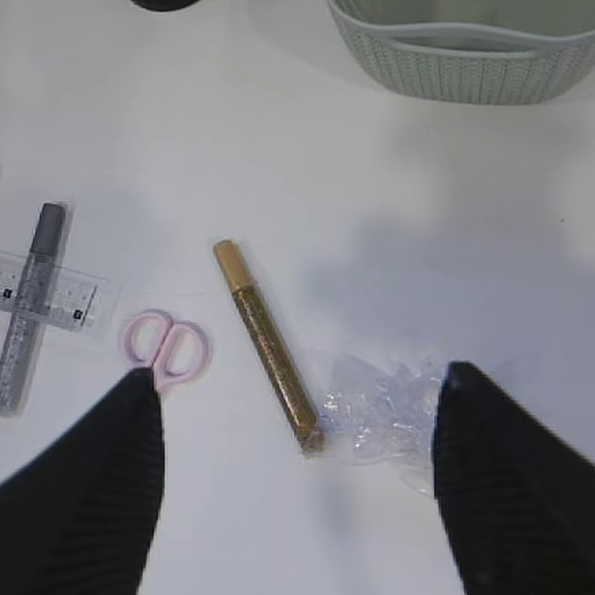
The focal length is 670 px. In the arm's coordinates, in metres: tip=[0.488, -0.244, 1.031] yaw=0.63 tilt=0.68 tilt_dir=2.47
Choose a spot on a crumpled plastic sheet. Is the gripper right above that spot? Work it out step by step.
Crumpled plastic sheet: at (386, 413)
Going straight down, the gripper lands at: (381, 389)
Error right in the image ~ 0.001 m
Error up in the image ~ -0.012 m
Image right, in the arm's axes = (cos(yaw), sin(yaw)) = (cos(0.63), sin(0.63)) = (0.808, 0.589)
Image up, in the arm's axes = (-sin(yaw), cos(yaw)) = (-0.589, 0.808)
Move = error right * image right + error up * image up = 0.001 * (0.808, 0.589) + (-0.012) * (-0.589, 0.808) = (0.008, -0.009) m
Goal = tip + move = (0.488, -0.244) + (0.008, -0.009) = (0.496, -0.253) m
Length of the move = sqrt(0.008**2 + (-0.009)**2) = 0.012 m
Lined up (within 0.02 m)? 0.012 < 0.02, so yes
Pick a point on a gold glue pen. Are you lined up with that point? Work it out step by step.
Gold glue pen: at (266, 346)
Going straight down, the gripper lands at: (381, 389)
Error right in the image ~ -0.062 m
Error up in the image ~ 0.024 m
Image right, in the arm's axes = (cos(yaw), sin(yaw)) = (cos(0.63), sin(0.63)) = (0.808, 0.589)
Image up, in the arm's axes = (-sin(yaw), cos(yaw)) = (-0.589, 0.808)
Move = error right * image right + error up * image up = -0.062 * (0.808, 0.589) + 0.024 * (-0.589, 0.808) = (-0.064, -0.017) m
Goal = tip + move = (0.488, -0.244) + (-0.064, -0.017) = (0.424, -0.261) m
Length of the move = sqrt((-0.064)**2 + (-0.017)**2) = 0.066 m
Lined up (within 0.02 m)? 0.066 >= 0.02, so no
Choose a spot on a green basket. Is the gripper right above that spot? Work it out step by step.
Green basket: at (484, 4)
Going straight down, the gripper lands at: (381, 389)
Error right in the image ~ 0.069 m
Error up in the image ~ 0.225 m
Image right, in the arm's axes = (cos(yaw), sin(yaw)) = (cos(0.63), sin(0.63)) = (0.808, 0.589)
Image up, in the arm's axes = (-sin(yaw), cos(yaw)) = (-0.589, 0.808)
Move = error right * image right + error up * image up = 0.069 * (0.808, 0.589) + 0.225 * (-0.589, 0.808) = (-0.077, 0.222) m
Goal = tip + move = (0.488, -0.244) + (-0.077, 0.222) = (0.411, -0.022) m
Length of the move = sqrt((-0.077)**2 + 0.222**2) = 0.235 m
Lined up (within 0.02 m)? 0.235 >= 0.02, so no
